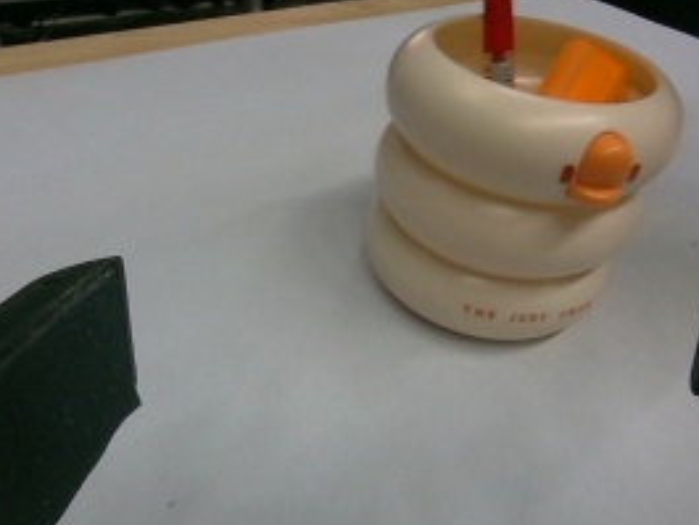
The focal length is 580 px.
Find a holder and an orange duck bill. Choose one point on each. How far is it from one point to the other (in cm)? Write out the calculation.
Holder: pixel (518, 180), depth: about 17.4 cm
Orange duck bill: pixel (602, 164), depth: about 16.6 cm
Difference across the image: about 2.2 cm
Depth difference = 17.4 - 16.6 = 0.8 cm
Straight-line distance = sqrt(difference across the image^2 + depth difference^2) = sqrt(2.2^2 + 0.8^2) = 2.3 cm
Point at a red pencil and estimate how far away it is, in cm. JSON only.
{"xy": [499, 6], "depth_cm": 21.5}
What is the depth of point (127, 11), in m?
1.985
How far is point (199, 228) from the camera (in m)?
0.263
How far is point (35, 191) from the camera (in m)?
0.271
